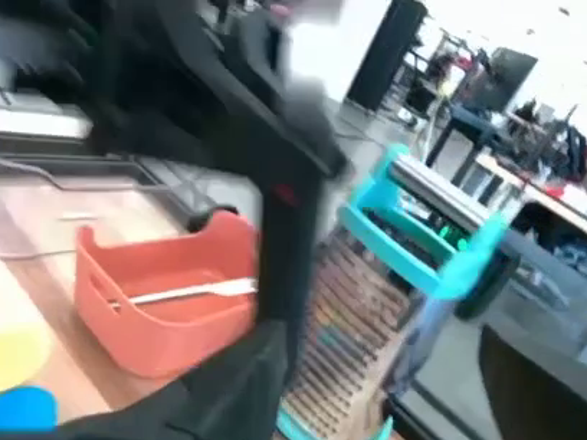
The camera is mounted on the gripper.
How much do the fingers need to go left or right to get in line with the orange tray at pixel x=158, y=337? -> Left 15.1 centimeters
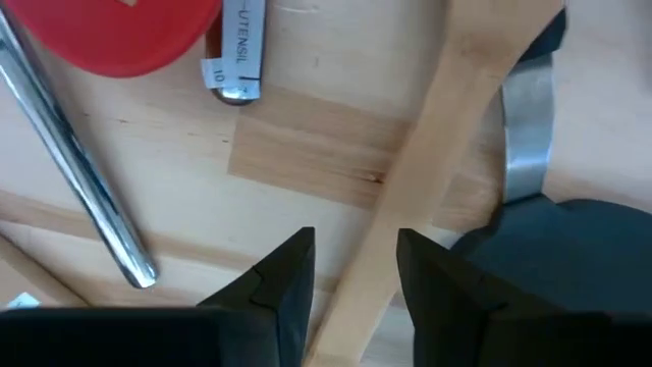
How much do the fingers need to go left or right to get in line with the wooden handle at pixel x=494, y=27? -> Right 3.8 centimeters
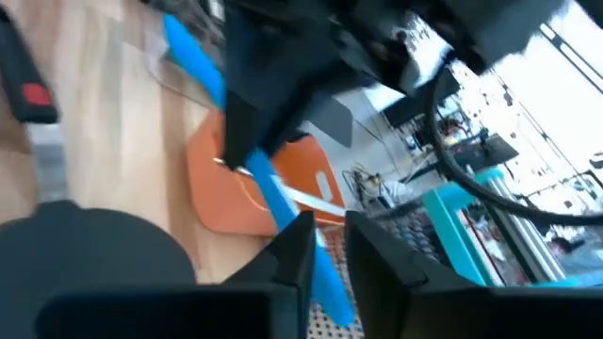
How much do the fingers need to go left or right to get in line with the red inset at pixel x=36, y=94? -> Left 20.1 centimeters
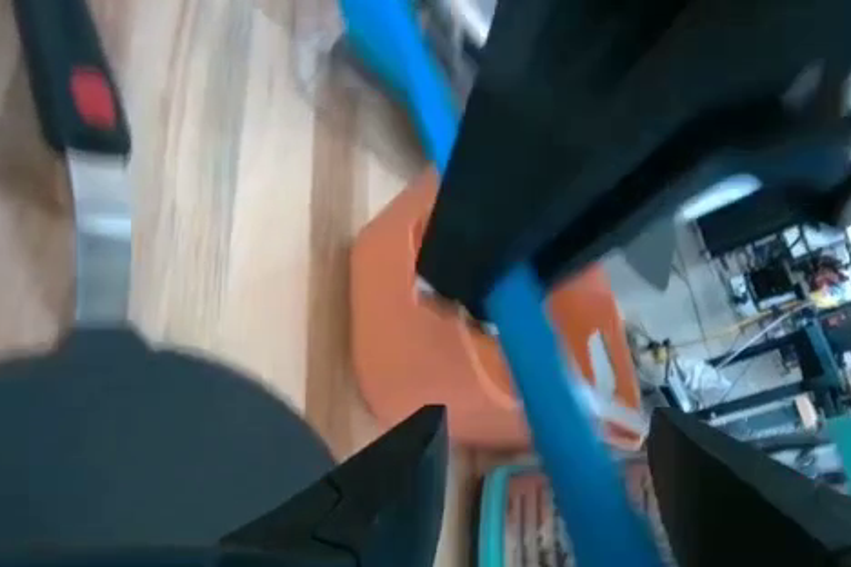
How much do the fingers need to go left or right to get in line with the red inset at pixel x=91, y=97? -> Left 15.0 centimeters
